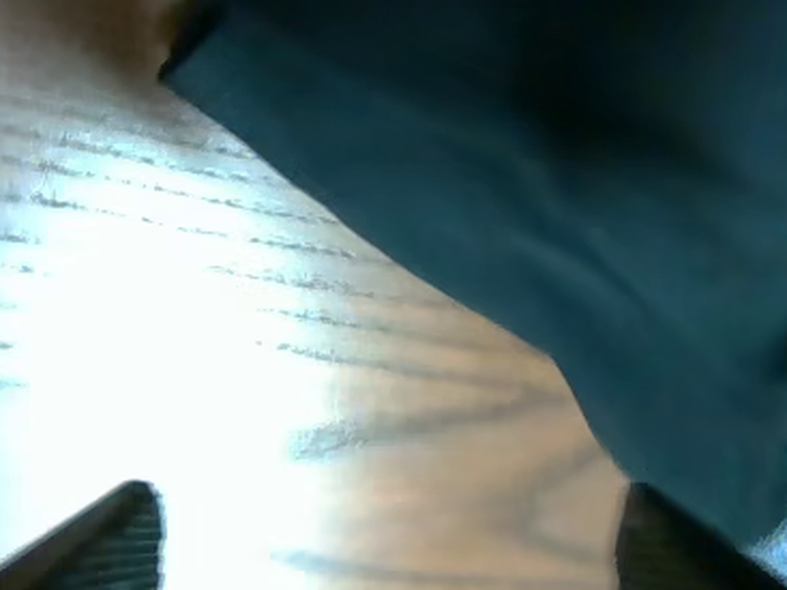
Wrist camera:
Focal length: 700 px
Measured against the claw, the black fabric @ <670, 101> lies right.
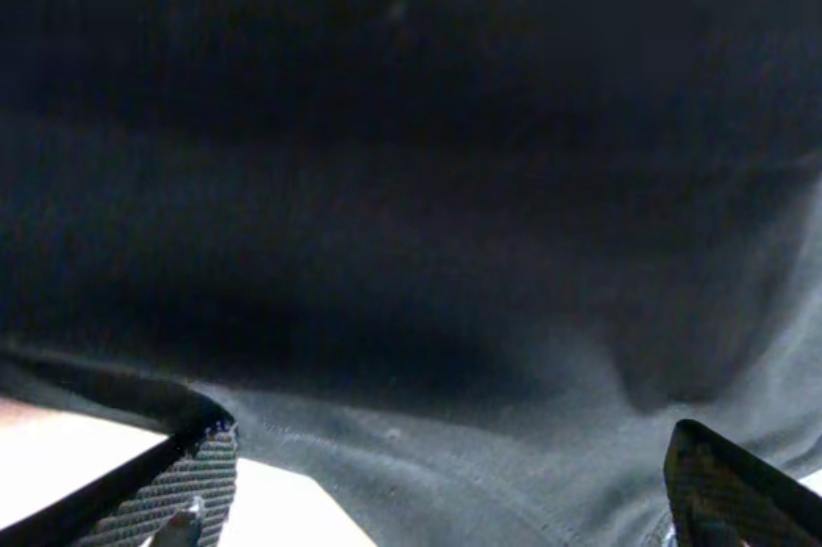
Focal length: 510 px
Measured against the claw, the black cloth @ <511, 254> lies right.
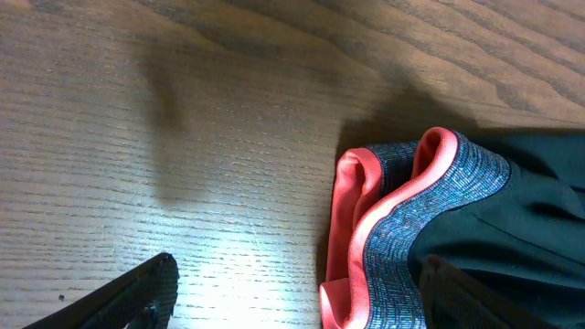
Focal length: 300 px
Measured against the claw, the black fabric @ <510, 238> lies right.
